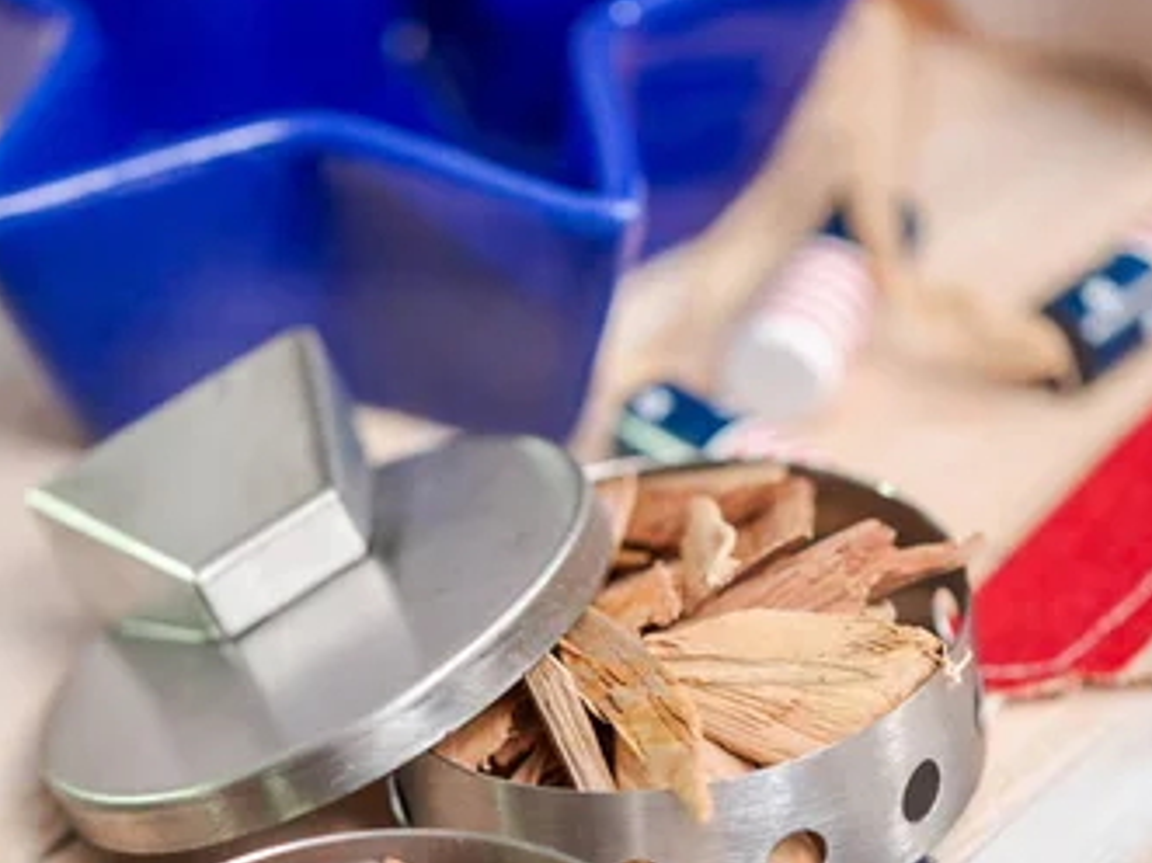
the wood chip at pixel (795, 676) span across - 1.7cm
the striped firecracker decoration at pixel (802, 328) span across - 1.6cm
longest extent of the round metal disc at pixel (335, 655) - 7.4cm
